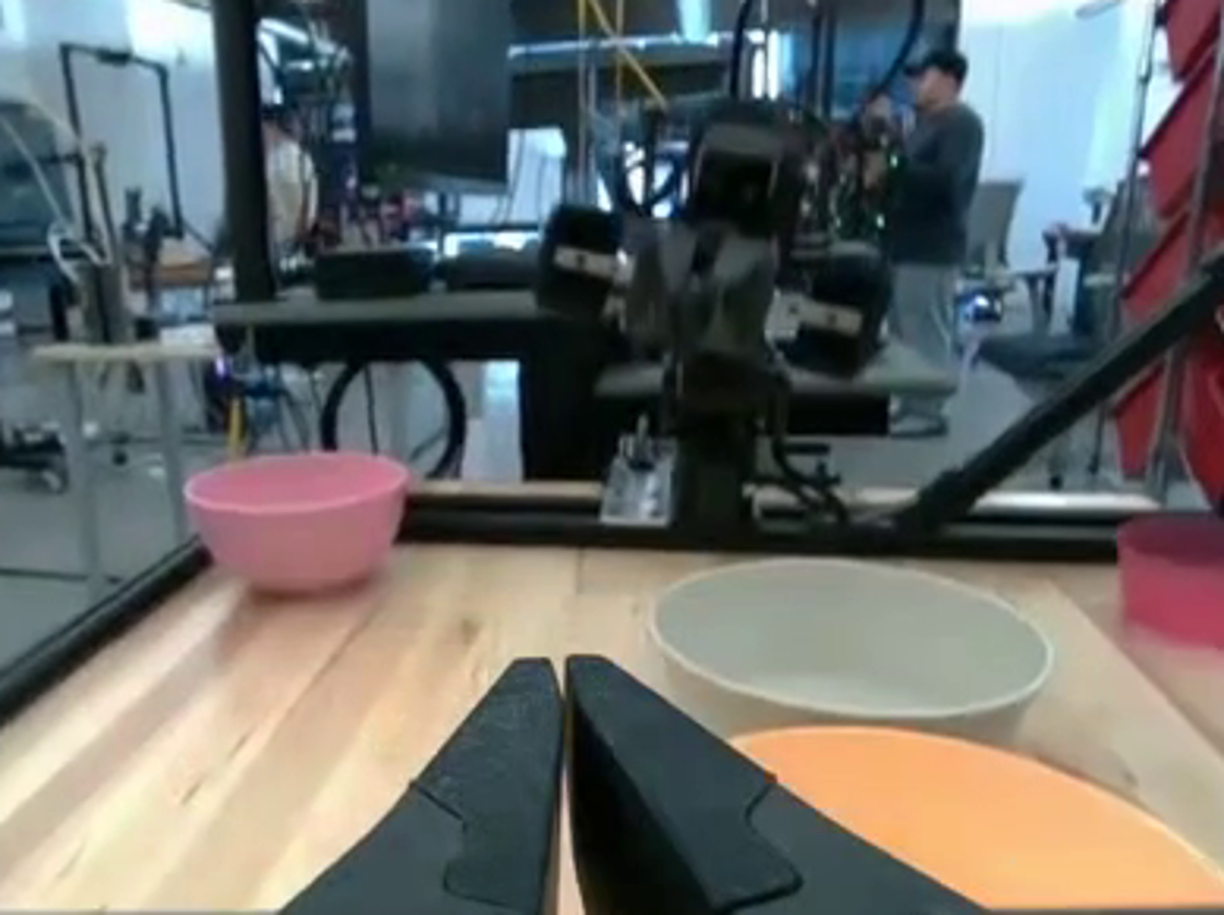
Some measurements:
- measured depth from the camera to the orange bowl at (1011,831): 33.7 cm
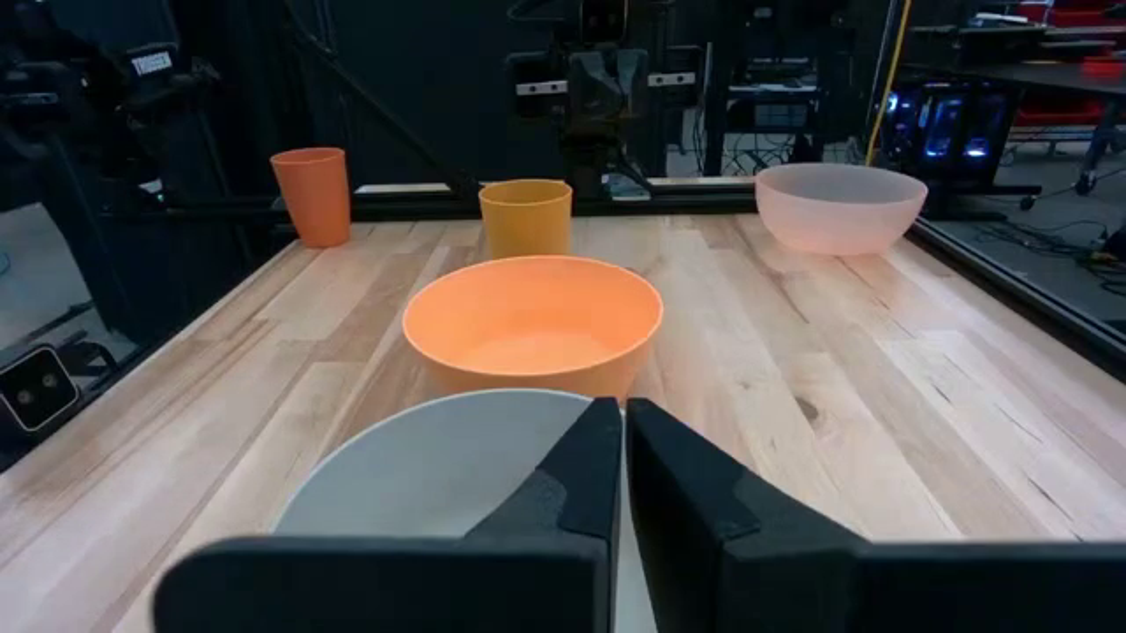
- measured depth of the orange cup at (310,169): 62.6 cm
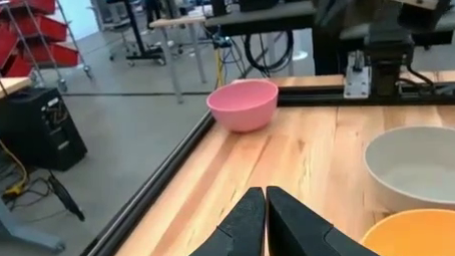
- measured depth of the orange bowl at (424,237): 35.2 cm
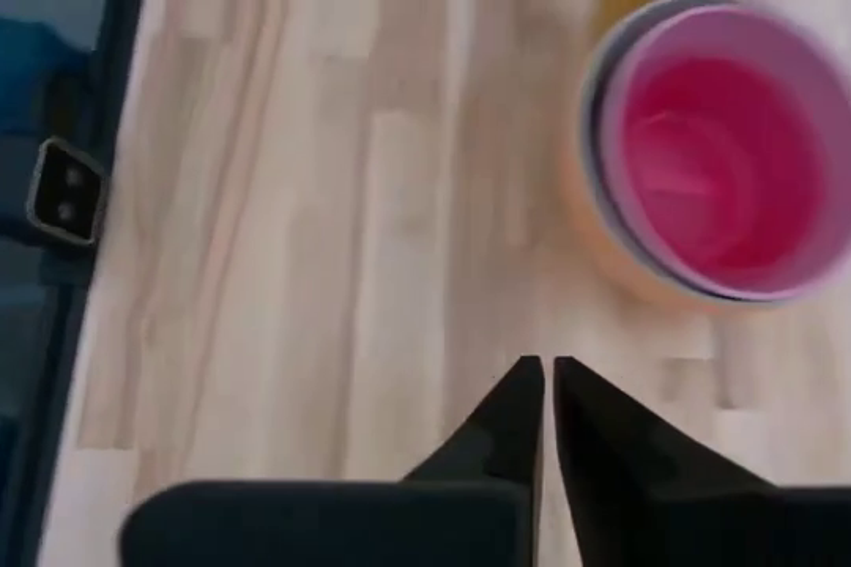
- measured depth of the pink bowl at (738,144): 31.4 cm
